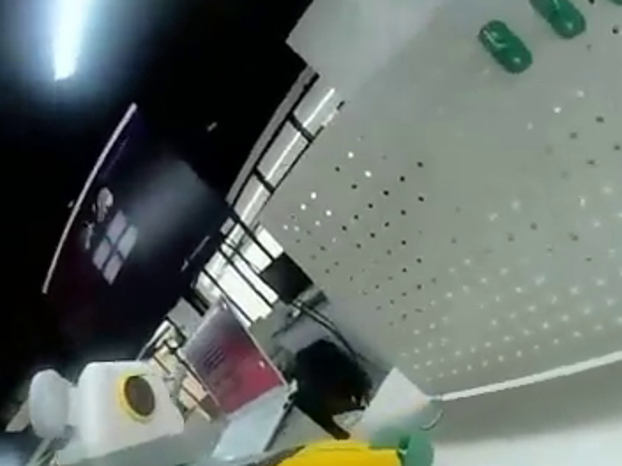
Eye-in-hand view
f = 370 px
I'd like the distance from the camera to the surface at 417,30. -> Approx. 26.2 cm
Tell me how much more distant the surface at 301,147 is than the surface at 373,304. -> Approx. 392.9 cm
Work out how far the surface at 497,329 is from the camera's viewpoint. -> Approx. 36.0 cm
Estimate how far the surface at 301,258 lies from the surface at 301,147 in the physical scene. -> Approx. 403.3 cm
